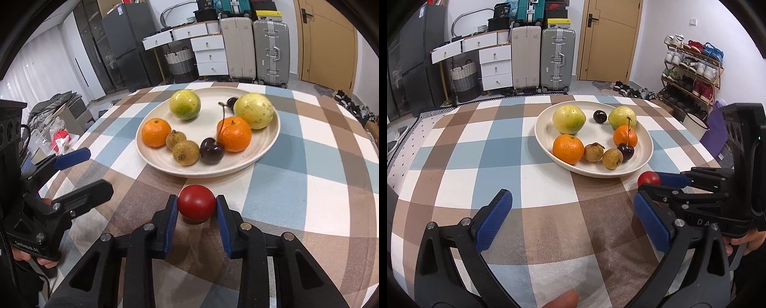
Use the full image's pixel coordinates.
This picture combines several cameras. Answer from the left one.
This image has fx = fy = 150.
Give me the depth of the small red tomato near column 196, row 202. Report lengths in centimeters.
~10.9 centimeters.
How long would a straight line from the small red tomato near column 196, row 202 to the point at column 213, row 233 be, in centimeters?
~3.4 centimeters.
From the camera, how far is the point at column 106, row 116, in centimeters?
~35.0 centimeters.
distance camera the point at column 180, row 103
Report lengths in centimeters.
~19.2 centimeters.
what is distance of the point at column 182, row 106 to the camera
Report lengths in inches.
~7.6 inches.
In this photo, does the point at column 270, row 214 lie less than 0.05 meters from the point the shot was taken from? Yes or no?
No.
